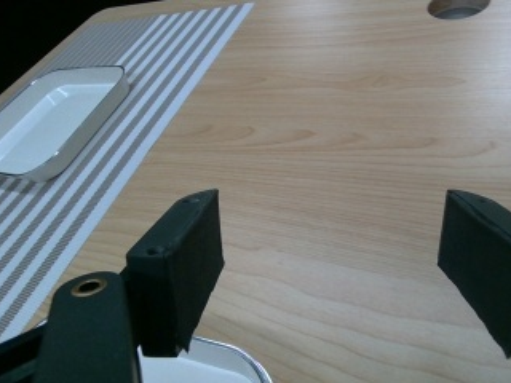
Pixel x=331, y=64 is 0 millimetres above the table.
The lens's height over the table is 172 millimetres.
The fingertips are 78 millimetres off the table.
